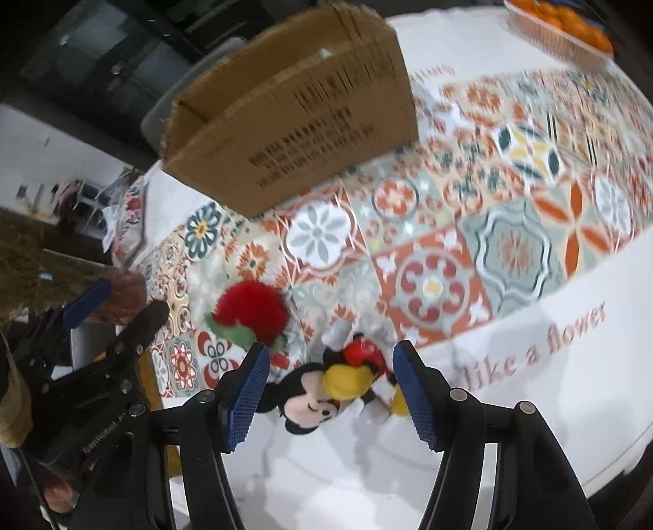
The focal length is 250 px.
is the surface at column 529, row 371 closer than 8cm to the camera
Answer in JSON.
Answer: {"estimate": false}
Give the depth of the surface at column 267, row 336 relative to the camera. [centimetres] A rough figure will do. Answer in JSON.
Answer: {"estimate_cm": 24}
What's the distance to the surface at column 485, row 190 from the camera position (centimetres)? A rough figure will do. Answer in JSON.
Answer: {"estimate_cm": 21}
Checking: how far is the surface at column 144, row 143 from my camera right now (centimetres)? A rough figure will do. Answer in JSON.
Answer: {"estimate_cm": 117}
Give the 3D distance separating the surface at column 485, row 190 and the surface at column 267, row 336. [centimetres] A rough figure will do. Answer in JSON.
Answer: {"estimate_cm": 27}
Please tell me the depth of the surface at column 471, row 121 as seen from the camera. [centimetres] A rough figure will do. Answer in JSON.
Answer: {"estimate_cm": 22}
